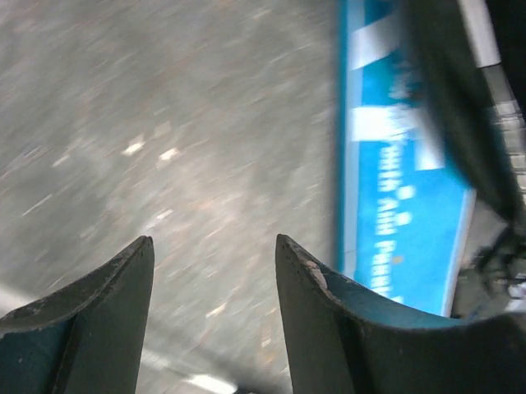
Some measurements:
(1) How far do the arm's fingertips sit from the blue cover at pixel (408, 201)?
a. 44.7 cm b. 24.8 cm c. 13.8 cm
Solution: b.
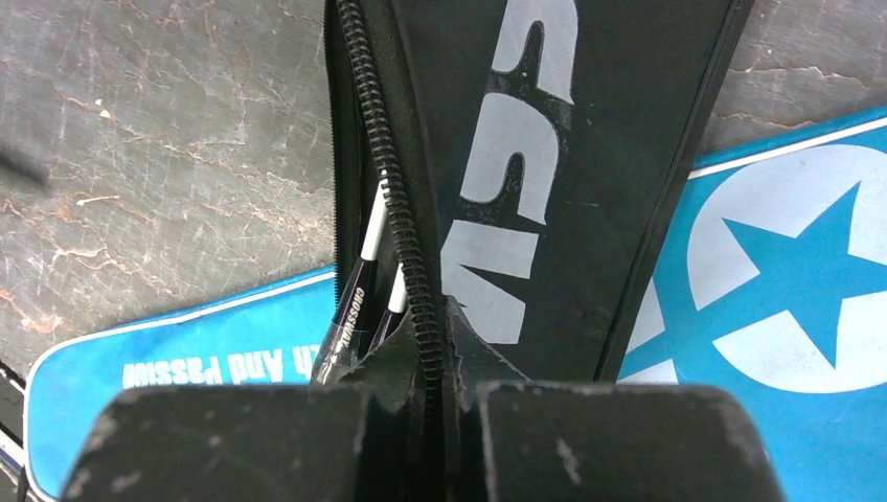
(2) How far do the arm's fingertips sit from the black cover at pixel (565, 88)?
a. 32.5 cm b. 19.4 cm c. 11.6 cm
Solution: c.
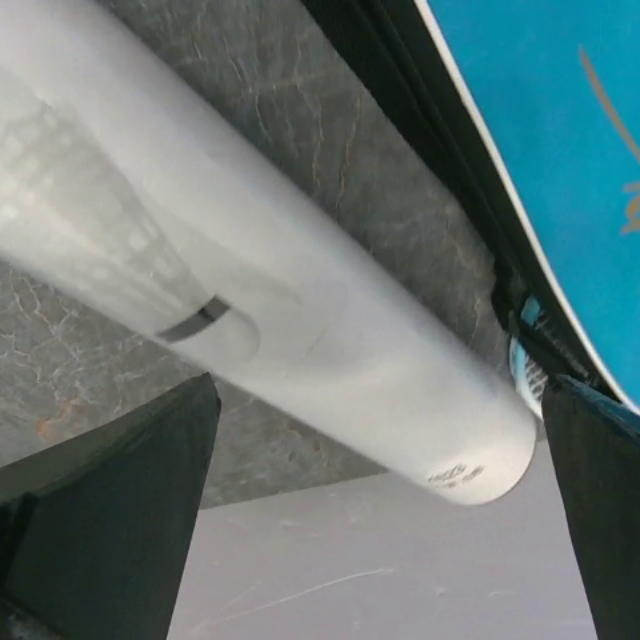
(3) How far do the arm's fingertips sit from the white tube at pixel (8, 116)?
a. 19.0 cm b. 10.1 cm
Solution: b.
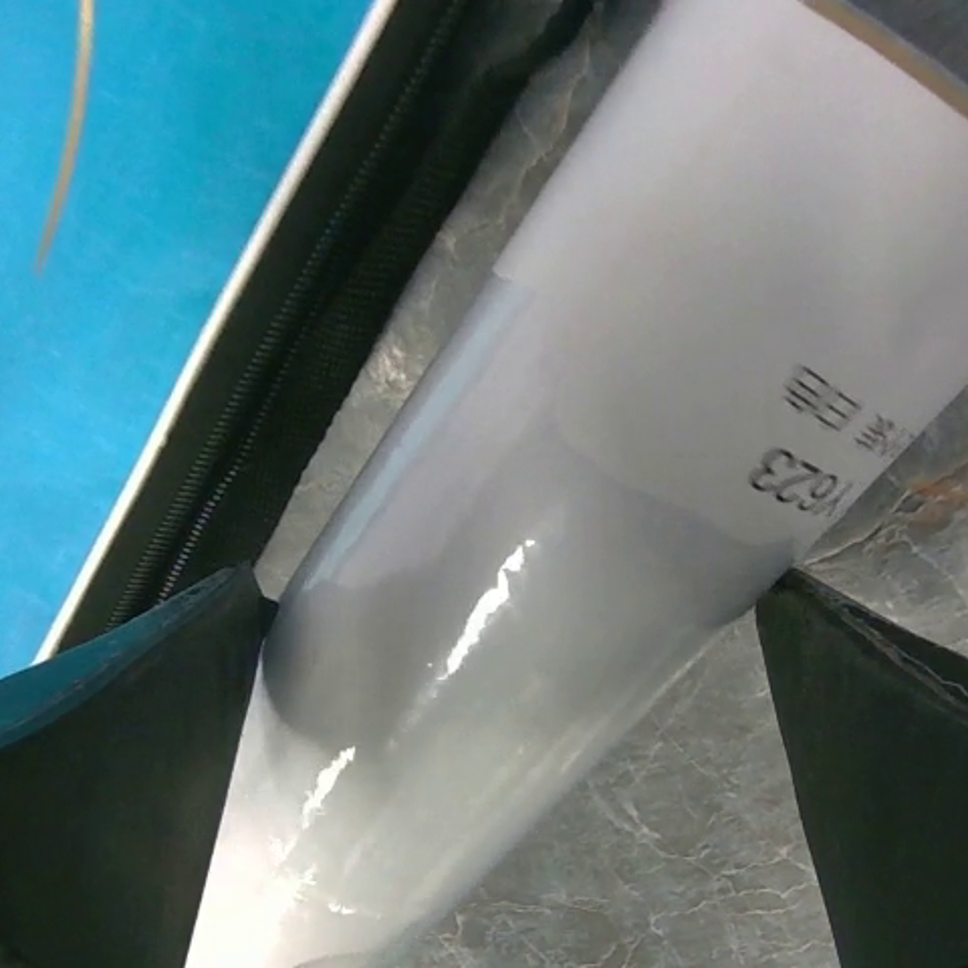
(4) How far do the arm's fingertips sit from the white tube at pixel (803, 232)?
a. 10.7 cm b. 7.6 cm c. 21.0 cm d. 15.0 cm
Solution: b.
